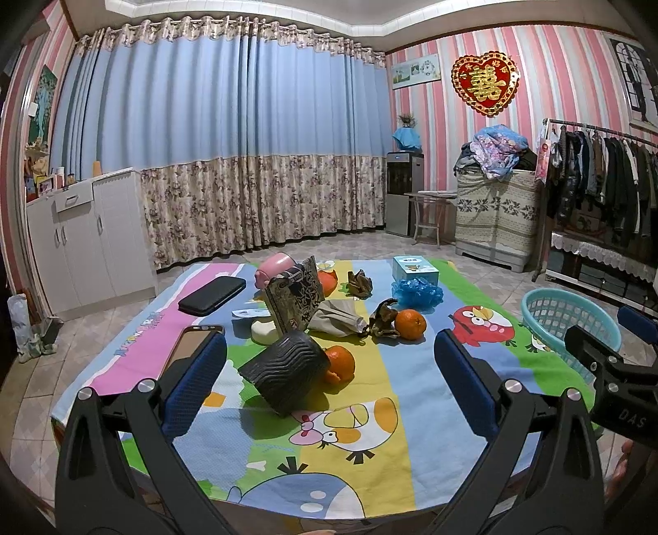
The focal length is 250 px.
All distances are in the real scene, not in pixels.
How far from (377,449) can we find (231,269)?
0.564 m

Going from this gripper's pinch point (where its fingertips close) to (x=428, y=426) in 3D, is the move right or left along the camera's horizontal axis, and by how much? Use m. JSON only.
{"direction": "right", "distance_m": 0.095}

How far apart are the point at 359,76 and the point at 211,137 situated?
198.4cm

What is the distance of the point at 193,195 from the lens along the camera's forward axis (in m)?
2.033

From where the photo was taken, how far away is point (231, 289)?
0.493 m

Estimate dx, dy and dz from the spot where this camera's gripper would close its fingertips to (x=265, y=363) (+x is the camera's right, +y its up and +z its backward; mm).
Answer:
(-56, -55, -77)

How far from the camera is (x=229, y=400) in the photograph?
237 mm

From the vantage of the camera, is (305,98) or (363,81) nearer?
(305,98)

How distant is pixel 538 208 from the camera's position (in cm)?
159.5

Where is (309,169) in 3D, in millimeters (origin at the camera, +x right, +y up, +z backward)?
(-216, 1001, -2634)

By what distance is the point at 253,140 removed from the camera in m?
2.207

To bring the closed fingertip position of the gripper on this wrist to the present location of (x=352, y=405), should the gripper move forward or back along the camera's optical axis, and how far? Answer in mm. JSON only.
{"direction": "forward", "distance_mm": 95}

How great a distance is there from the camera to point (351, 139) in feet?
9.104

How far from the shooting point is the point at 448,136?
95.62 inches

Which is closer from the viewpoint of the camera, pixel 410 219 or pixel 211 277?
pixel 211 277

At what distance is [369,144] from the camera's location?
2918mm

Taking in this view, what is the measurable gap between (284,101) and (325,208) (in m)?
1.304

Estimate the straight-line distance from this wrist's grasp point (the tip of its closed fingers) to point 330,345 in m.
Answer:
0.228

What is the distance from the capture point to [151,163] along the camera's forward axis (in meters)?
1.716

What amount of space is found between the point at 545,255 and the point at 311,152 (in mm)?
2579

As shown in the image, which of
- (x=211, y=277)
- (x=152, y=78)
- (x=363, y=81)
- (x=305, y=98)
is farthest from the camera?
(x=363, y=81)

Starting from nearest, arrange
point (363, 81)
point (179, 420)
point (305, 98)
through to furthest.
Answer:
point (179, 420)
point (305, 98)
point (363, 81)

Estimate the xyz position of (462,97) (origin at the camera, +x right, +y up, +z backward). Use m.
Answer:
(1.495, 1.832, -2.104)

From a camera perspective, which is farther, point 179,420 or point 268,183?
point 268,183

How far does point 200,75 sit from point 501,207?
298.9 centimetres

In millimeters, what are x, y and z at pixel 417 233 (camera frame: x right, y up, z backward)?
(1020, 320, -2809)

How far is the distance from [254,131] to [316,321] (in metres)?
2.379
